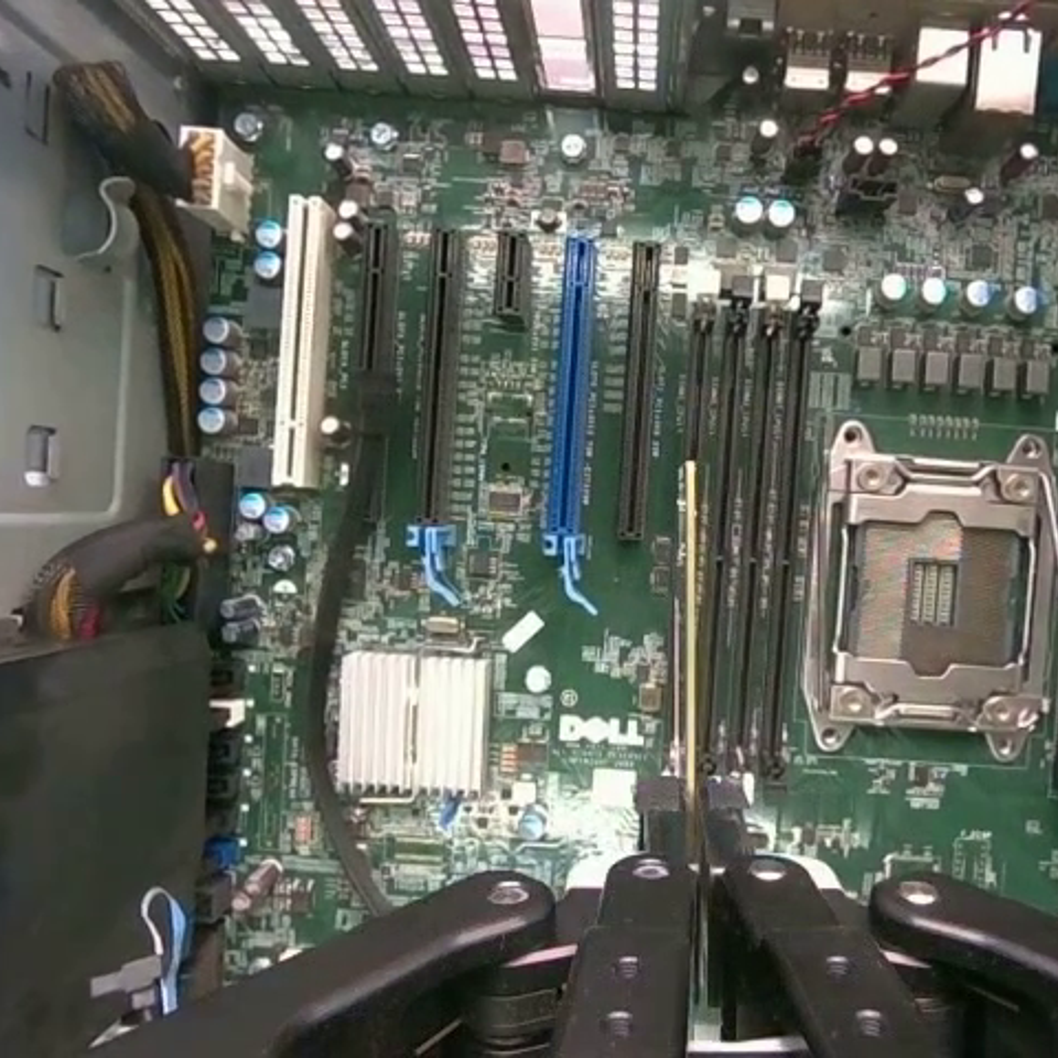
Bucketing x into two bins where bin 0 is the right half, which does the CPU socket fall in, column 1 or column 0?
Column 0.
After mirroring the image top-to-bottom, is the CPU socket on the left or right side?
Right.
